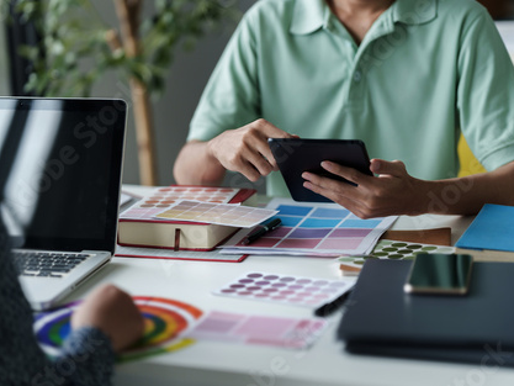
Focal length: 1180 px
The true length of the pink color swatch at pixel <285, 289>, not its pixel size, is 0.2 meters.
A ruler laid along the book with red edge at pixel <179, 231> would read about 0.2 meters.
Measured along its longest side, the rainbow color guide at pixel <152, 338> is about 0.2 meters.
